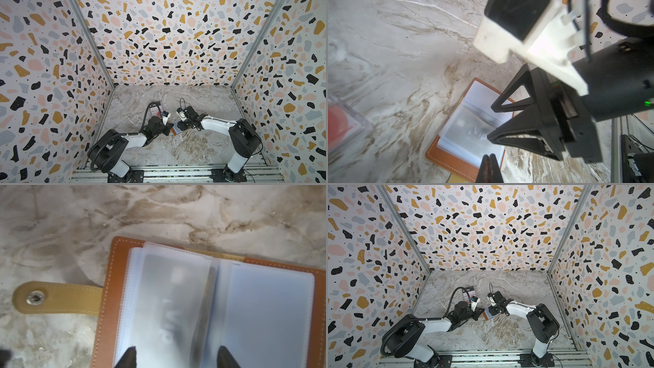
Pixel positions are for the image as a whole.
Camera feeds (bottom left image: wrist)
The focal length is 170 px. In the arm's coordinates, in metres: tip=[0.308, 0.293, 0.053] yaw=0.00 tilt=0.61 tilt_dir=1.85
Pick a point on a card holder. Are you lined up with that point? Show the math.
Card holder: at (321, 319)
Where the gripper would land, going straight down: (182, 338)
Error right in the picture ~ 0.091 m
Error up in the picture ~ 0.015 m
Picture right, in the arm's axes = (cos(yaw), sin(yaw)) = (cos(0.00), sin(0.00)) = (1.000, 0.000)
Picture up, in the arm's axes = (-sin(yaw), cos(yaw)) = (0.000, 1.000)
Move = error right * picture right + error up * picture up = 0.091 * (1.000, 0.000) + 0.015 * (0.000, 1.000) = (0.091, 0.015) m
Target = tip + move = (0.308, 0.293) + (0.091, 0.015) = (0.399, 0.308) m
Distance to move = sqrt(0.091**2 + 0.015**2) = 0.092 m
Lined up (within 0.02 m)? 0.092 >= 0.02, so no
